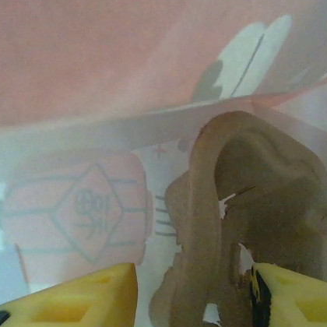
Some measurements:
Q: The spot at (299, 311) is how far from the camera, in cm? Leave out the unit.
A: 6.1
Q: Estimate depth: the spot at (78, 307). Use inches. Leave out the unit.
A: 2.8
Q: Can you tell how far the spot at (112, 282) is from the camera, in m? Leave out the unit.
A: 0.078
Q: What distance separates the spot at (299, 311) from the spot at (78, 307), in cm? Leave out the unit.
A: 4.9
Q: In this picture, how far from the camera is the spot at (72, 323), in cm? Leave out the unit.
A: 6.2
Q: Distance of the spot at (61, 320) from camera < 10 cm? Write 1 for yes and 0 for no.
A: 1
